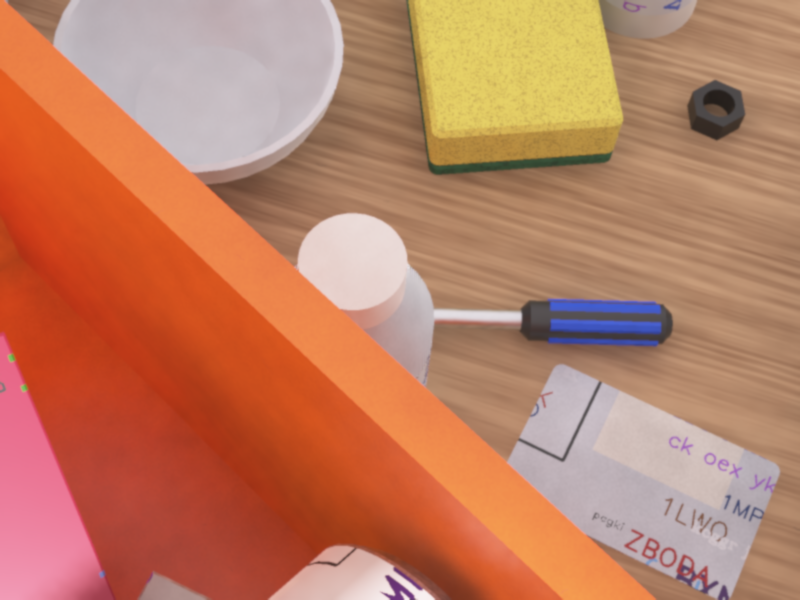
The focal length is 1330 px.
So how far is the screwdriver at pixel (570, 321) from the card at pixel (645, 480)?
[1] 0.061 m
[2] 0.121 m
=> 1
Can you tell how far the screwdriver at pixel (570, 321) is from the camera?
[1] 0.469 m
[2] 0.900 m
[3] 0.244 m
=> 1
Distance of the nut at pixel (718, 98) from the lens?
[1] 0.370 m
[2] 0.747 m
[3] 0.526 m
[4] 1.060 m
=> 3
